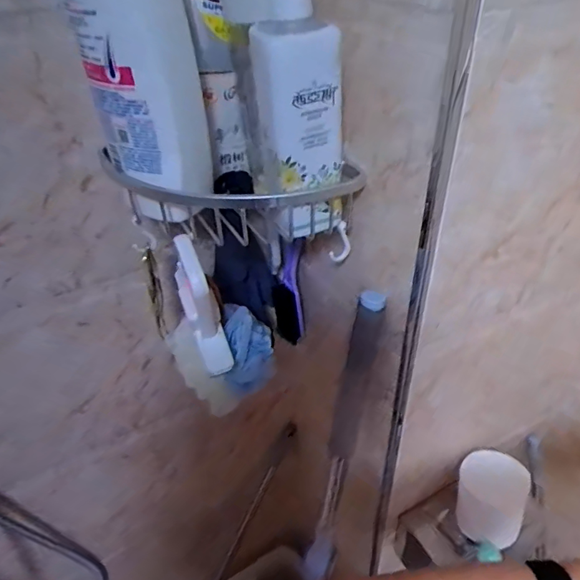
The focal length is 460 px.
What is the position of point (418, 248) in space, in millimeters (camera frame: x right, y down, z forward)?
(111, -36, 399)

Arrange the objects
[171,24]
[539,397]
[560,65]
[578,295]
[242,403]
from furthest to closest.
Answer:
[242,403], [539,397], [578,295], [171,24], [560,65]

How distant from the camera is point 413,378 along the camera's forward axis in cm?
49.2

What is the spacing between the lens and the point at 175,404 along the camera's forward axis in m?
0.72

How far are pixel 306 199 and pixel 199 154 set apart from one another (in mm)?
111

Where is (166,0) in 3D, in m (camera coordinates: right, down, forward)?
(-0.115, -0.271, 0.433)

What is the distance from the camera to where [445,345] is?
48.7 centimetres

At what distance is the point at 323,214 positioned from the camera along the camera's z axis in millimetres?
434

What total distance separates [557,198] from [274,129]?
0.27 metres

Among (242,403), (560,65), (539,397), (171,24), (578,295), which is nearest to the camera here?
(560,65)

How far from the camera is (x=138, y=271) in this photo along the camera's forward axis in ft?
1.84

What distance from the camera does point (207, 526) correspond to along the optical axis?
34.62 inches

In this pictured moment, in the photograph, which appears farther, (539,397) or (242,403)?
(242,403)

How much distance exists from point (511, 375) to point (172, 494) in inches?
23.63

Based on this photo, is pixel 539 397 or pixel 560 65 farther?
pixel 539 397

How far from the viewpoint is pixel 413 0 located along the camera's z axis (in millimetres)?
313

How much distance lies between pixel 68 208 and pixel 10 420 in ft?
0.97

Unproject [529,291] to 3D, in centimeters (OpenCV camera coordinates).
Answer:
(26.3, 0.2, 50.7)

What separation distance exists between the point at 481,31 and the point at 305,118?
13.5cm

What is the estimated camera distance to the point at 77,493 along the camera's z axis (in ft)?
2.30

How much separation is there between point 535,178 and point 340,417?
326mm

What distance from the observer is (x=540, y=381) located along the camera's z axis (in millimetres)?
664

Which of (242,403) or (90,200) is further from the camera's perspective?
(242,403)
